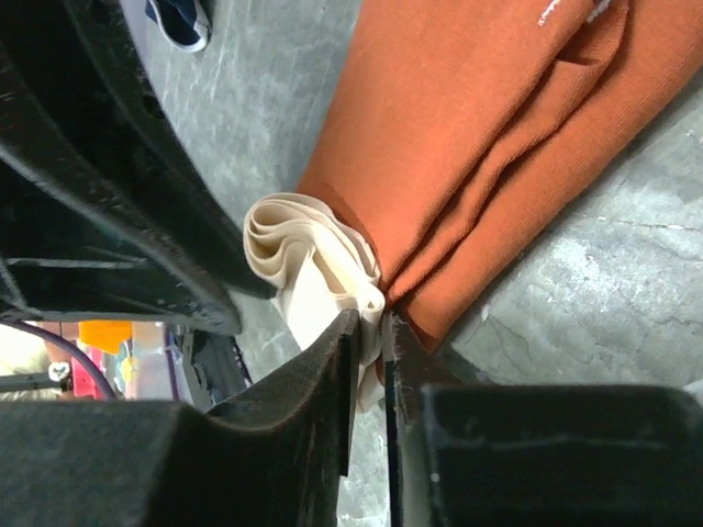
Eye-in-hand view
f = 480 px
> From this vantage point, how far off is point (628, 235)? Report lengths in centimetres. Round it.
9 centimetres.
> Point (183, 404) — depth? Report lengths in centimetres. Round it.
4 centimetres.
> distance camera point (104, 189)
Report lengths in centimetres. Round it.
15 centimetres.
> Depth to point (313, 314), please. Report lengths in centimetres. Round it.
16 centimetres.
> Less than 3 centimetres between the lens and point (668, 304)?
No.
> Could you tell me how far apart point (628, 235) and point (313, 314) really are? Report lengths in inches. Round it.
4 inches.
